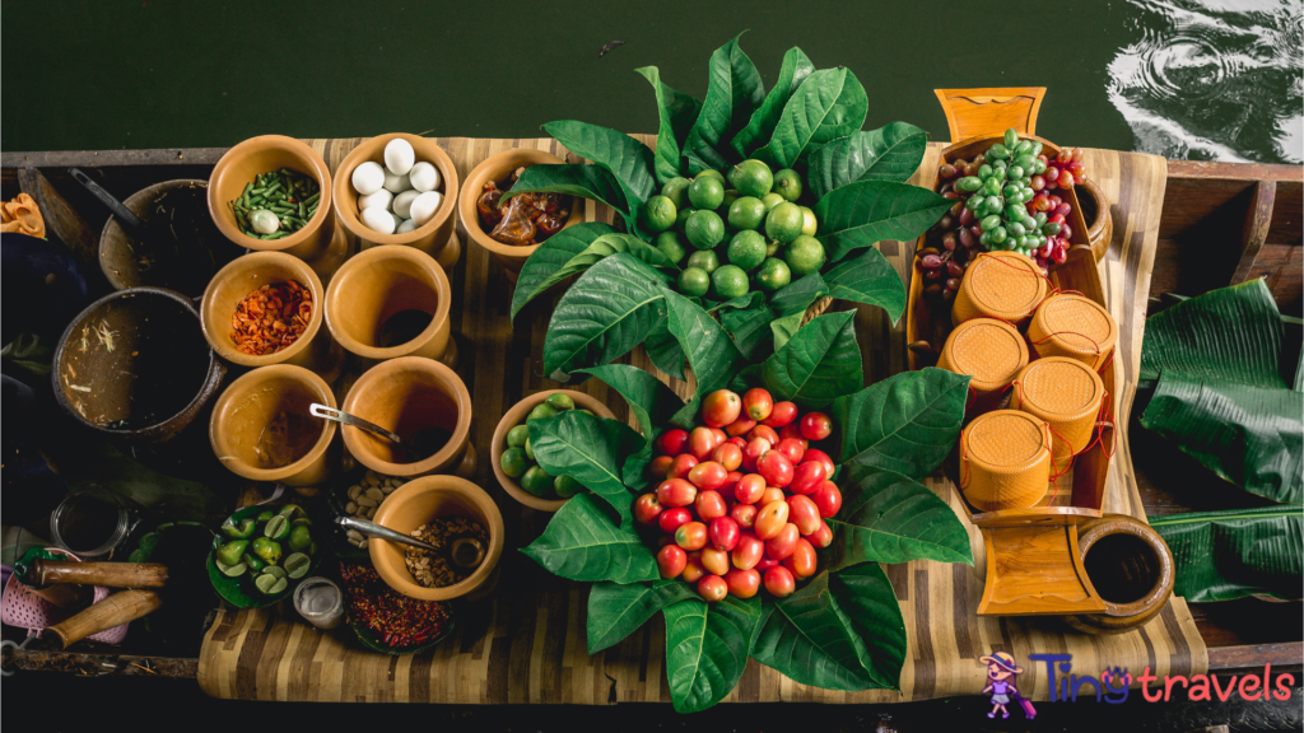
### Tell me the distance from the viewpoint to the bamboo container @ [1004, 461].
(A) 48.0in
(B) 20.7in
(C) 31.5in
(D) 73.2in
(C)

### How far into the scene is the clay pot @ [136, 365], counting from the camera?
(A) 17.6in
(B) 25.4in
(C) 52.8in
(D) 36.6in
(D)

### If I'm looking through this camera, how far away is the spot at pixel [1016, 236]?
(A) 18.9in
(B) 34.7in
(B)

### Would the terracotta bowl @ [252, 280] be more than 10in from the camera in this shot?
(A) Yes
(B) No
(A)

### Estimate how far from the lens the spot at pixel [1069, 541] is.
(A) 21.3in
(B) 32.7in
(B)

